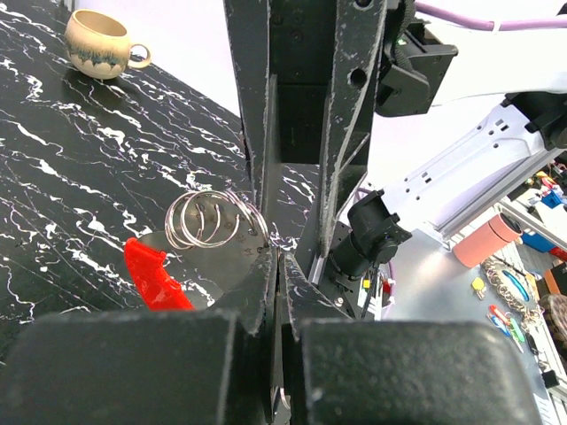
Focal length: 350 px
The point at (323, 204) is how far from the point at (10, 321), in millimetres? Just about 346 mm.
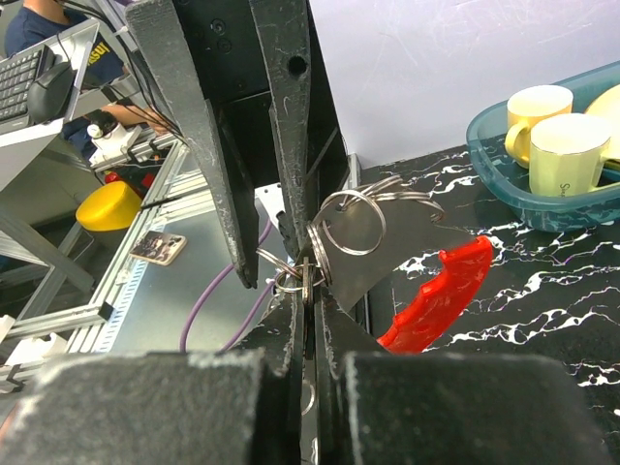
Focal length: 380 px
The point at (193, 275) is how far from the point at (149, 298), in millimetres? Just about 96 mm.
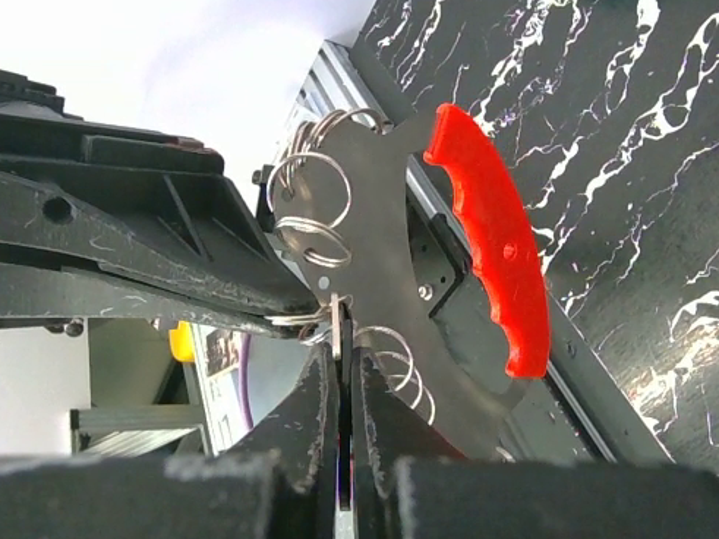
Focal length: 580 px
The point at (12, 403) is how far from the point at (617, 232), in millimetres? Just about 2322 mm.
